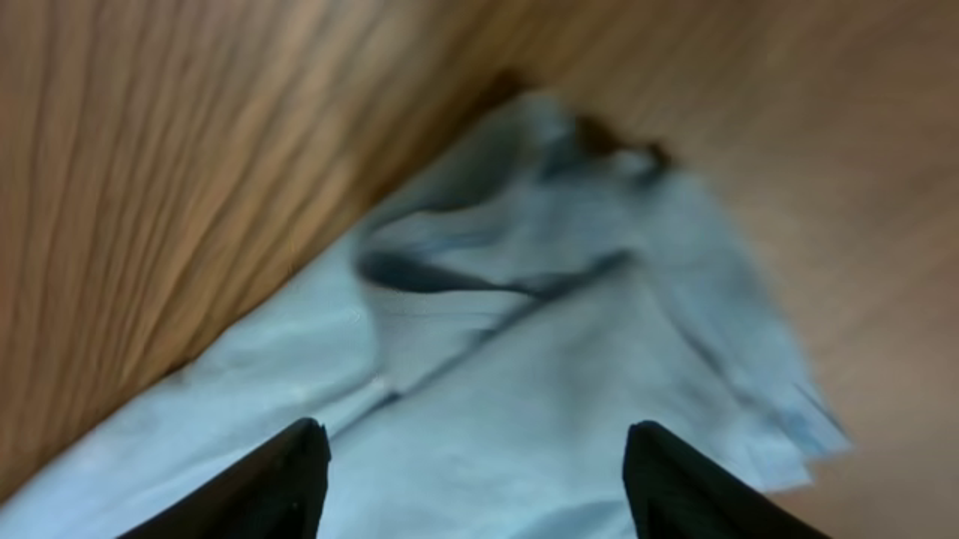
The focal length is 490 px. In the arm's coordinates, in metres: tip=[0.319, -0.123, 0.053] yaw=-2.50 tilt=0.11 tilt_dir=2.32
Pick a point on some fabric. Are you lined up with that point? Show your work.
Fabric: at (534, 312)
Going straight down, the gripper lands at: (473, 278)
Error right in the picture ≈ 0.019 m
Error up in the picture ≈ -0.011 m
Picture right, in the arm's axes = (cos(yaw), sin(yaw)) = (cos(-2.50), sin(-2.50)) = (-0.801, -0.598)
Picture up, in the arm's axes = (-sin(yaw), cos(yaw)) = (0.598, -0.801)
Move = error right × picture right + error up × picture up = 0.019 × (-0.801, -0.598) + (-0.011) × (0.598, -0.801) = (-0.022, -0.003) m
Target = tip + move = (0.319, -0.123) + (-0.022, -0.003) = (0.297, -0.126) m
Distance to move = √((-0.022)² + (-0.003)²) = 0.022 m
Lined up (within 0.02 m)? 0.022 ≥ 0.02, so no
